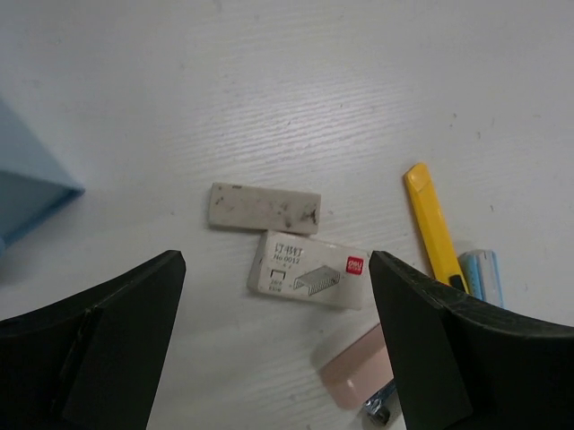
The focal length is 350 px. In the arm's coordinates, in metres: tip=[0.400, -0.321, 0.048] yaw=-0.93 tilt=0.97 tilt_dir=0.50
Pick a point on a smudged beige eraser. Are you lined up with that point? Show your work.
Smudged beige eraser: at (264, 208)
Where the gripper would land if it went straight down: (270, 256)
Error right in the picture ≈ -0.002 m
Error up in the picture ≈ 0.024 m
Picture right, in the arm's axes = (cos(yaw), sin(yaw)) = (cos(-0.93), sin(-0.93)) = (0.598, -0.802)
Picture up, in the arm's axes = (-sin(yaw), cos(yaw)) = (0.802, 0.598)
Move = error right × picture right + error up × picture up = -0.002 × (0.598, -0.802) + 0.024 × (0.802, 0.598) = (0.018, 0.016) m
Target = tip + move = (0.400, -0.321) + (0.018, 0.016) = (0.418, -0.305) m
Distance to move = √(0.018² + 0.016²) = 0.024 m
Lined up (within 0.02 m)? 0.024 ≥ 0.02, so no
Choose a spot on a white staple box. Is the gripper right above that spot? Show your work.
White staple box: at (309, 272)
Where the gripper would land if it went straight down: (270, 256)
Error right in the picture ≈ 0.019 m
Error up in the picture ≈ -0.008 m
Picture right, in the arm's axes = (cos(yaw), sin(yaw)) = (cos(-0.93), sin(-0.93)) = (0.598, -0.802)
Picture up, in the arm's axes = (-sin(yaw), cos(yaw)) = (0.802, 0.598)
Move = error right × picture right + error up × picture up = 0.019 × (0.598, -0.802) + (-0.008) × (0.802, 0.598) = (0.005, -0.020) m
Target = tip + move = (0.400, -0.321) + (0.005, -0.020) = (0.405, -0.341) m
Distance to move = √(0.005² + (-0.020)²) = 0.021 m
Lined up (within 0.02 m)? 0.021 ≥ 0.02, so no
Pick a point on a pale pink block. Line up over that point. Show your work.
Pale pink block: at (359, 368)
Where the gripper would land if it went straight down: (270, 256)
Error right in the picture ≈ 0.042 m
Error up in the picture ≈ -0.054 m
Picture right, in the arm's axes = (cos(yaw), sin(yaw)) = (cos(-0.93), sin(-0.93)) = (0.598, -0.802)
Picture up, in the arm's axes = (-sin(yaw), cos(yaw)) = (0.802, 0.598)
Move = error right × picture right + error up × picture up = 0.042 × (0.598, -0.802) + (-0.054) × (0.802, 0.598) = (-0.018, -0.066) m
Target = tip + move = (0.400, -0.321) + (-0.018, -0.066) = (0.382, -0.387) m
Distance to move = √((-0.018)² + (-0.066)²) = 0.068 m
Already lined up (within 0.02 m)? 0.068 ≥ 0.02, so no
